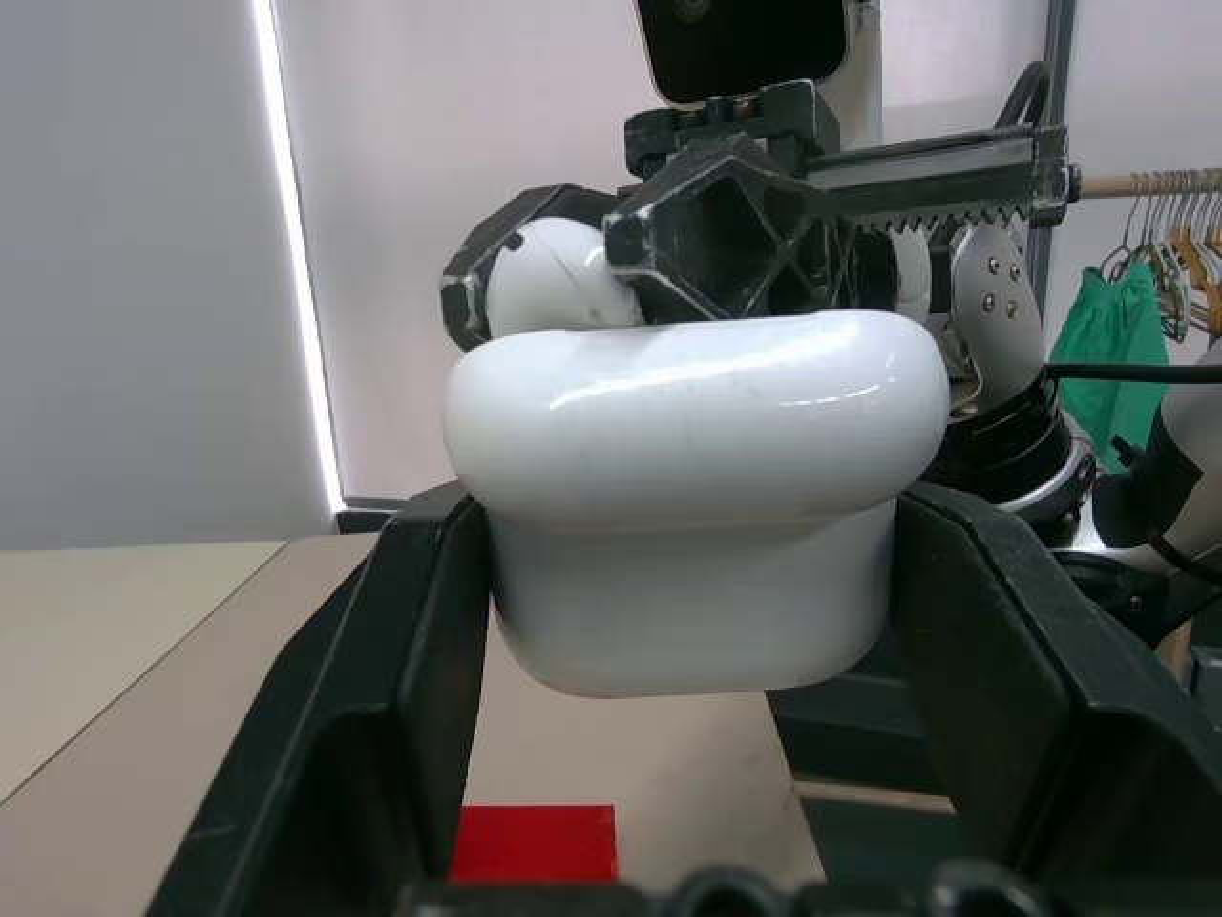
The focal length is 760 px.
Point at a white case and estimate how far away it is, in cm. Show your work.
Position in the image: (699, 516)
Opposite edges: (488, 520), (897, 495)
Span in the image = √((897 - 488)² + (520 - 495)²) = 410 px
Actual span ≈ 4.4 cm
Depth = focal length · actual span / span in the image = 760 · 4.4 / 410 = 8.2 cm
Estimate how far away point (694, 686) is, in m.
0.09
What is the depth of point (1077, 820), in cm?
6.2
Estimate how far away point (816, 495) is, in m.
0.07
